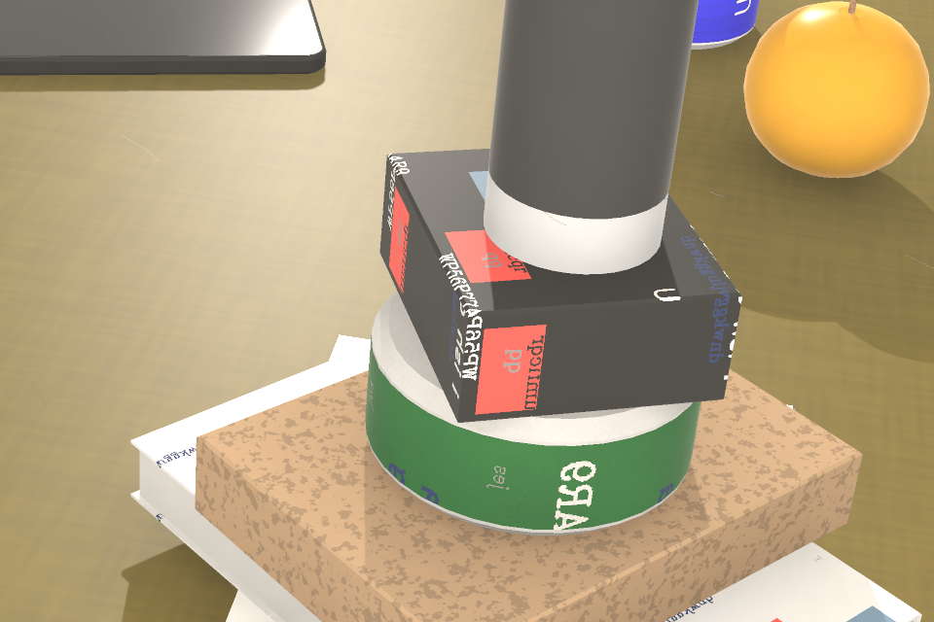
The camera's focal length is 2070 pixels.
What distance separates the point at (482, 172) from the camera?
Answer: 52.7 cm
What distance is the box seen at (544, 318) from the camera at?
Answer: 47.5 cm
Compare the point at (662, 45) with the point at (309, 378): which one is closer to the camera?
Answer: the point at (662, 45)
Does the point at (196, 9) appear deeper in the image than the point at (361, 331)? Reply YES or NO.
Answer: YES
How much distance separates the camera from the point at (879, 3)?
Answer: 95.7 cm
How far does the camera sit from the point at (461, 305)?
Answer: 47.3 cm
